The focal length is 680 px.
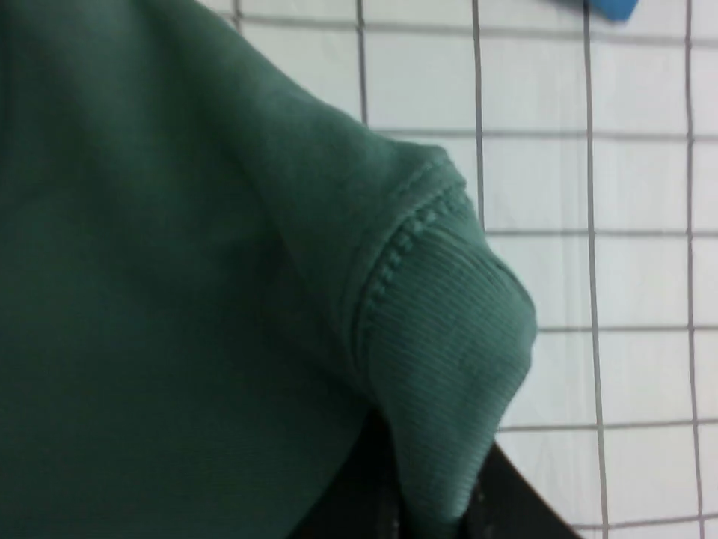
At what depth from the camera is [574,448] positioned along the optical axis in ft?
0.952

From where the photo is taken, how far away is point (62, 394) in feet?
0.586

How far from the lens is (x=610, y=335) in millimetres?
295

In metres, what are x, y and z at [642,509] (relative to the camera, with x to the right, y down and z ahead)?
(0.125, 0.106, 0.292)

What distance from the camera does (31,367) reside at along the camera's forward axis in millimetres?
180

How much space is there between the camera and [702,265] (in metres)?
0.301

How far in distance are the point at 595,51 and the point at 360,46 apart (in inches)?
4.16

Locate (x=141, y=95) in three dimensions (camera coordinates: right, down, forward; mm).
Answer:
(-58, -46, 187)

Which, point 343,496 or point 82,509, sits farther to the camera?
point 82,509

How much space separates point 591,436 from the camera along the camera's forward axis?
0.291 metres

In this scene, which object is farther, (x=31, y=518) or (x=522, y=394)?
(x=522, y=394)

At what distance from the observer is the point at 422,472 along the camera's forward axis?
0.272ft

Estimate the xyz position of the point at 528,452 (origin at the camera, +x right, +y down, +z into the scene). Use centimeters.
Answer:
(7.3, 7.9, 28.8)

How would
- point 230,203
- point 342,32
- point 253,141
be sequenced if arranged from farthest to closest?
point 342,32 → point 230,203 → point 253,141

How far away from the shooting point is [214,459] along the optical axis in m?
0.171

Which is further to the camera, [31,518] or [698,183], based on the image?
[698,183]

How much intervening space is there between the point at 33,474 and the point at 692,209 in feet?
0.907

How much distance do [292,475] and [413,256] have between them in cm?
9.8

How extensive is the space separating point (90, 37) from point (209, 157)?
50mm

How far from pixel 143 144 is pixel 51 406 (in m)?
0.071

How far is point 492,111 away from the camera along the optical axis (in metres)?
0.292

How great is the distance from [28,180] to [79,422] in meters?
0.068

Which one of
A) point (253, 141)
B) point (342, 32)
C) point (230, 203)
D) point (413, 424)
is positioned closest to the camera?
point (413, 424)
